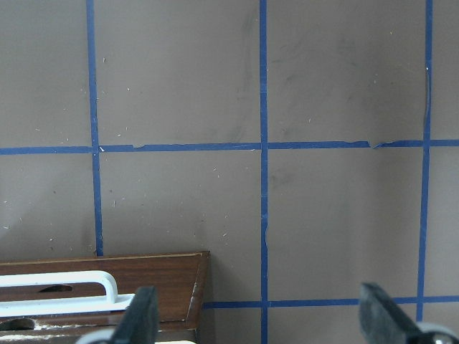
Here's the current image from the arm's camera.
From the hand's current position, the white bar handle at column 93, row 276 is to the left.
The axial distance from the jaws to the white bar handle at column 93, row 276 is 186 mm.
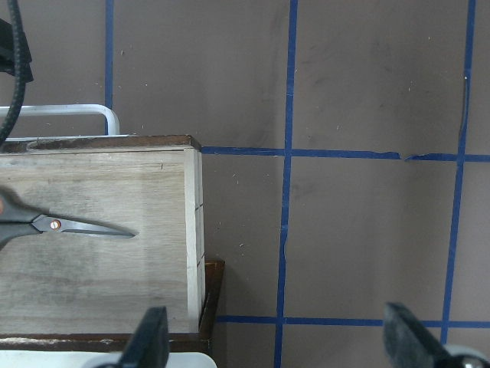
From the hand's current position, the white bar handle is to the left.
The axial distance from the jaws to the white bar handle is 182 mm.
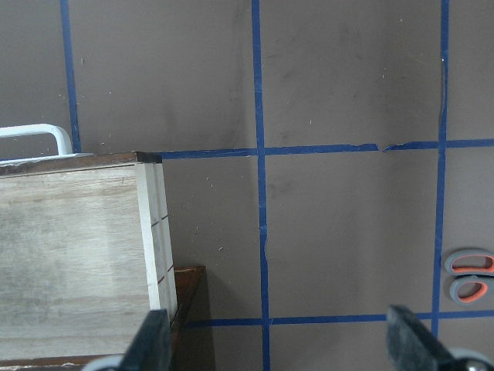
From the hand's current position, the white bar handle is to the left.
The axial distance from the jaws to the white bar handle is 173 mm.
